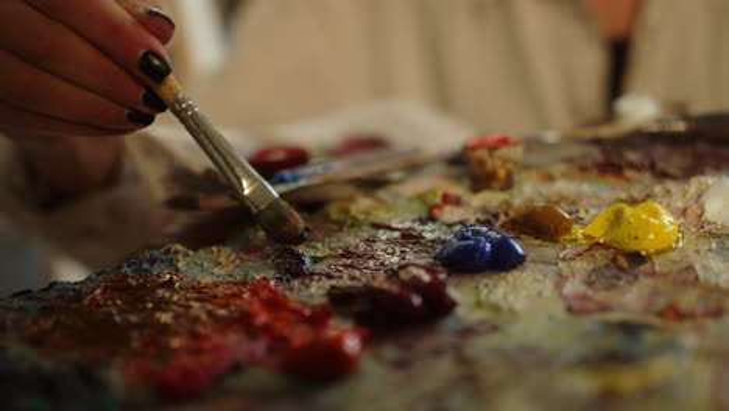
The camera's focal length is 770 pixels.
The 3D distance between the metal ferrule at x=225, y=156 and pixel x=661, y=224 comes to 0.144 m.
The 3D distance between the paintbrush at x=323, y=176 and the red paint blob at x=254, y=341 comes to 0.132 m.
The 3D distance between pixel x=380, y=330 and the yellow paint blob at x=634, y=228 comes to 0.090 m.
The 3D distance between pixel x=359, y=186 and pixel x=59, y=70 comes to 0.127 m.
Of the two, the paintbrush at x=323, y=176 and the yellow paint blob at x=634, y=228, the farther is the paintbrush.
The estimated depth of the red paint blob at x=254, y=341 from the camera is 0.200 m.
